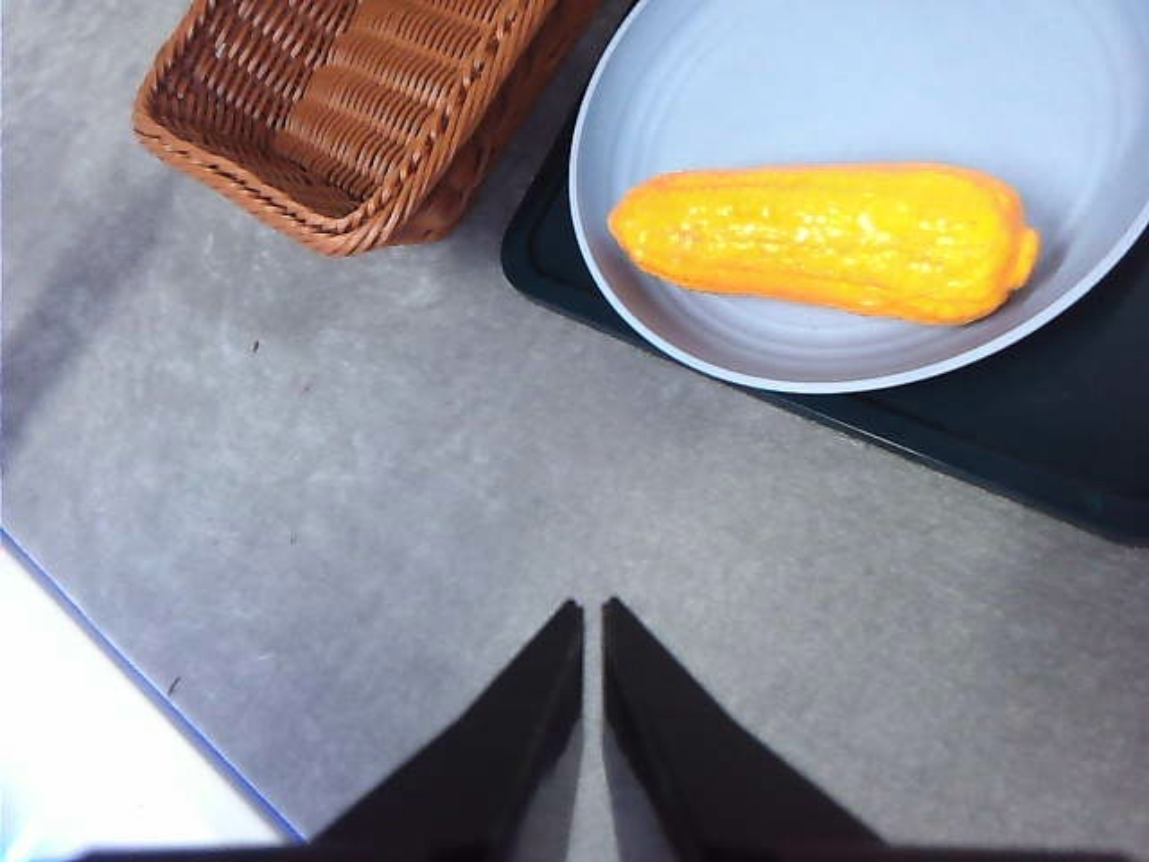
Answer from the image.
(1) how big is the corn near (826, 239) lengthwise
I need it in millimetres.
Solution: 131mm.
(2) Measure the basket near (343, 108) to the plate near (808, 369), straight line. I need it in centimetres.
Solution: I get 27.6cm.
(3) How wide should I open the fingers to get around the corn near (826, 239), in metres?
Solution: Roughly 0.042m.
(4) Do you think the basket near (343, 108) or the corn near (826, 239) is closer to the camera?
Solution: The corn, it seems.
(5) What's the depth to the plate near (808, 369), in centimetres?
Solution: Maybe 26.3cm.
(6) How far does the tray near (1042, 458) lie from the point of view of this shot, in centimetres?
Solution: Estimated at 24.0cm.
